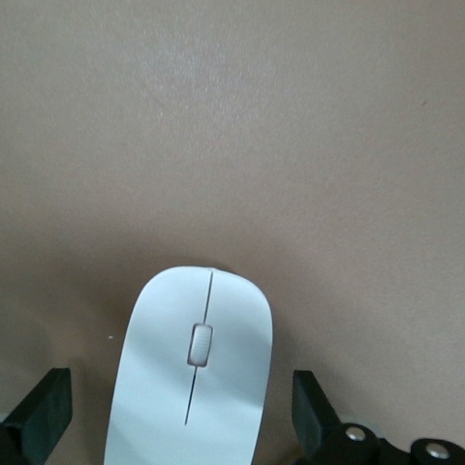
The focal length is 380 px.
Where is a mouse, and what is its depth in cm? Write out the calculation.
Location: (189, 392)
Edge pixels: (120, 360), (266, 383)
Size in the image = √((266 − 120)² + (383 − 360)²) = 148 px
Real size ≈ 5.8 cm
Distance = focal length × real size ÷ size in the image = 380 × 5.8 ÷ 148 = 14.9 cm
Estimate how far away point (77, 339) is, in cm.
16.5
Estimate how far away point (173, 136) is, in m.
0.154
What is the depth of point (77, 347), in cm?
16.5
